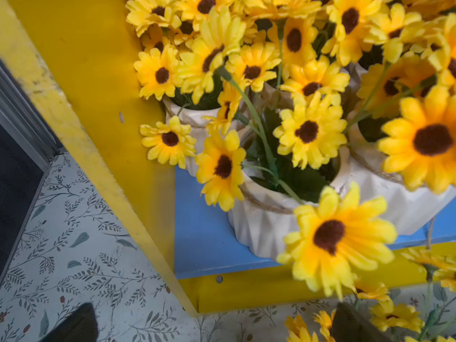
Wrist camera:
To group a napkin with the sunflower pot at (413, 206), which side of the photo, right or left, should it be placed on? Return JSON.
Answer:
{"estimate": "right"}
Would the part of the sunflower pot at (413, 206) survive a crop that discards the left half of the image? Return JSON.
Answer:
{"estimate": "yes"}
